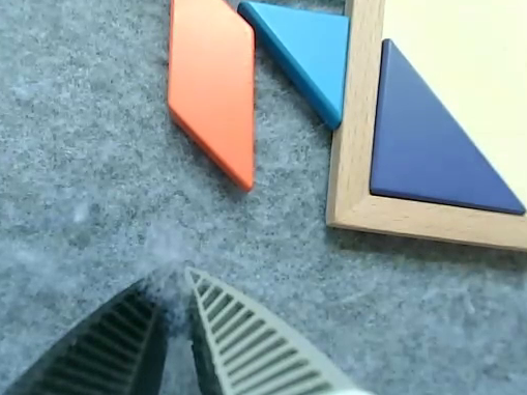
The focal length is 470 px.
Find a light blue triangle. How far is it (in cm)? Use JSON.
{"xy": [305, 40], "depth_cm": 13.9}
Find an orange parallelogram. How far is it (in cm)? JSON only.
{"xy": [211, 40], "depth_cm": 13.7}
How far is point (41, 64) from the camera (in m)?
0.144
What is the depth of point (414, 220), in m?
0.132
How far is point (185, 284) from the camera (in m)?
0.126
